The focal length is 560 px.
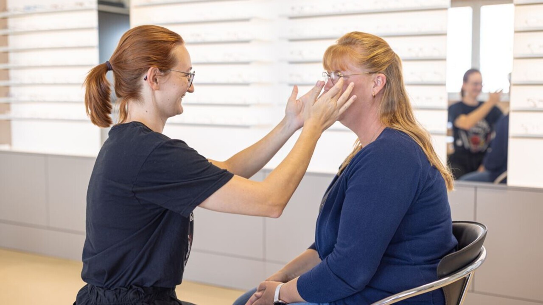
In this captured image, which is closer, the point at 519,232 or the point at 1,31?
the point at 519,232

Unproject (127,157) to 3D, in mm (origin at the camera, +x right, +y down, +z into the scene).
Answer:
(-430, 15, 1671)

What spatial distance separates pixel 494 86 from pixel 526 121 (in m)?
2.20

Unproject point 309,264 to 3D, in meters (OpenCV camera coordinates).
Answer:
(0.14, 0.43, 2.12)

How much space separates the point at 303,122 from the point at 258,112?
6.01 ft

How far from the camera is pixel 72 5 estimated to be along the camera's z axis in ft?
15.6

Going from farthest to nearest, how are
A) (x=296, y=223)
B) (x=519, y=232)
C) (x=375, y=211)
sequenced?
(x=296, y=223) → (x=519, y=232) → (x=375, y=211)

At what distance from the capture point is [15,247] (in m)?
5.11

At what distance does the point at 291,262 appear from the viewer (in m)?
2.12

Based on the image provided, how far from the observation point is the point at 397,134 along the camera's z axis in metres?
1.76

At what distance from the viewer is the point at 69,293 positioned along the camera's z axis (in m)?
4.04

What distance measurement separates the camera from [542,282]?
3219 millimetres

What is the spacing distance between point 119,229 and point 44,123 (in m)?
3.76

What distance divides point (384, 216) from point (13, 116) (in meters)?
4.59

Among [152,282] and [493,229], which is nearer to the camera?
[152,282]

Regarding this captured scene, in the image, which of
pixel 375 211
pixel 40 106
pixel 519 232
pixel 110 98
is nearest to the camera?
pixel 375 211

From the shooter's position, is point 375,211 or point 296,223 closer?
point 375,211

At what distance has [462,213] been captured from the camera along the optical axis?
3.38 m

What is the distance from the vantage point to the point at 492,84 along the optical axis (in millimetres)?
5348

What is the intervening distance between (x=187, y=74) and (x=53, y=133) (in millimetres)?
3558

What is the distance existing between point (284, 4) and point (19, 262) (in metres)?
3.12

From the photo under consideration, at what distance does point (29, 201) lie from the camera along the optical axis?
4949 millimetres

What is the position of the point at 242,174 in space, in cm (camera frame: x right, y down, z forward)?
(-12, 9, 234)
